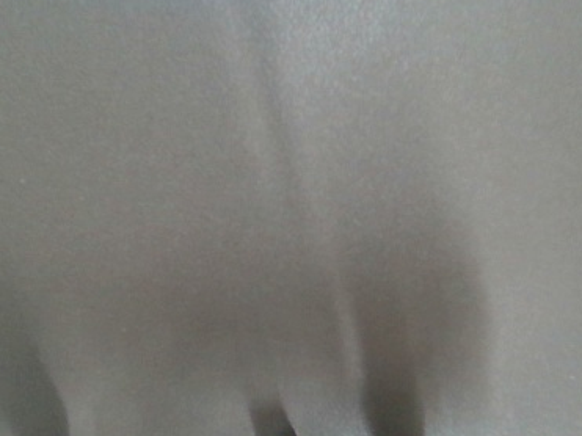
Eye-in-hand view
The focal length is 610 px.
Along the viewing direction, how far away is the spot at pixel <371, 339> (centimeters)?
14.9 centimeters, roughly.

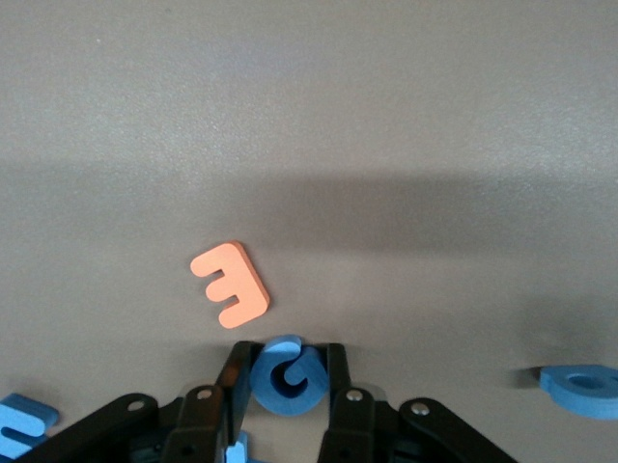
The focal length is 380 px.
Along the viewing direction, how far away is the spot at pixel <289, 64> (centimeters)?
13.9 centimeters, roughly.

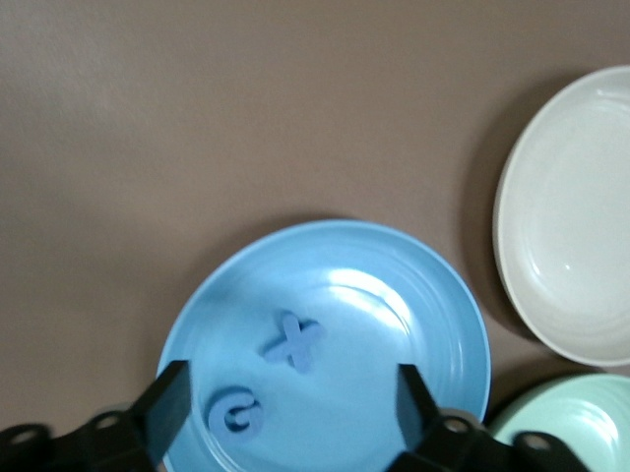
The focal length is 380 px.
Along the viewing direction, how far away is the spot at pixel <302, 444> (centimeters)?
23.3 centimeters, roughly.

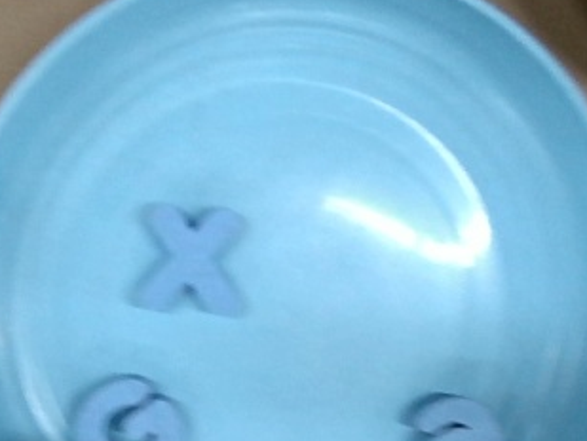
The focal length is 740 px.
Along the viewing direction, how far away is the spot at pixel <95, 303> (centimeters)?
21.2 centimeters, roughly.

